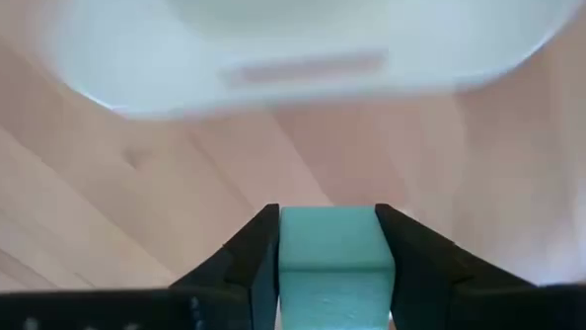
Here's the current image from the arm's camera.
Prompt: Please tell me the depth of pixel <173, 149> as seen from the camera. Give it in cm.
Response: ~20.3cm

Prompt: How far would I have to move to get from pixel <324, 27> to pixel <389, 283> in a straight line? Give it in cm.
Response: ~12.6cm

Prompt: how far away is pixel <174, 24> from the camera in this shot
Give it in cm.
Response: ~15.7cm

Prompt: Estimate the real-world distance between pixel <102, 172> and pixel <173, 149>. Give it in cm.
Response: ~5.6cm

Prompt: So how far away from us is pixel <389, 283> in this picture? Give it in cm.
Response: ~8.2cm

